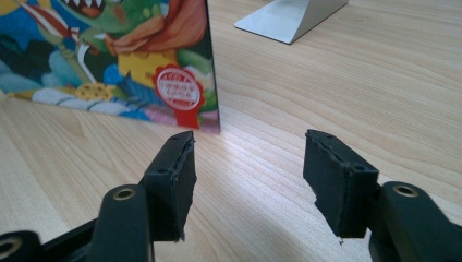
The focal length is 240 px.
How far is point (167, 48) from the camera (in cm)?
14.5
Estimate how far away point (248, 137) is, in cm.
17.1
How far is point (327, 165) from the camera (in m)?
0.080
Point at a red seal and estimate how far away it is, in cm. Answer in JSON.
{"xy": [179, 90], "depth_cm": 16.2}
